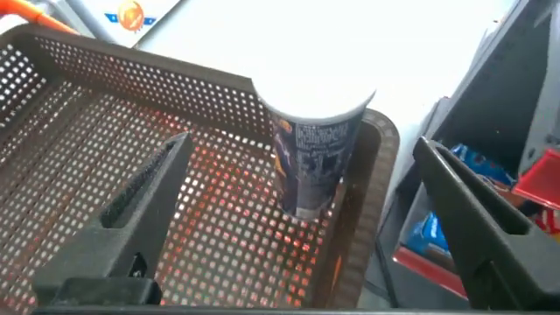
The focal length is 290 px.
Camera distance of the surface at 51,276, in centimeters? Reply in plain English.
Seen from the camera, the surface at 51,276 lies at a depth of 6.6 centimeters.
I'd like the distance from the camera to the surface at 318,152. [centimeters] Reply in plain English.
From where the picture was taken, the surface at 318,152 is about 20.4 centimeters away.
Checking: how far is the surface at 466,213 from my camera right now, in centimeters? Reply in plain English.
From the look of it, the surface at 466,213 is 9.2 centimeters from the camera.
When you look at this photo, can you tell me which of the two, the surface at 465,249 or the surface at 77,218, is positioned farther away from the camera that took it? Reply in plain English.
Between the surface at 465,249 and the surface at 77,218, the greater distance from the camera belongs to the surface at 77,218.
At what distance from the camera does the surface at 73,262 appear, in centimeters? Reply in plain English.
The surface at 73,262 lies at roughly 6.8 centimeters from the camera.
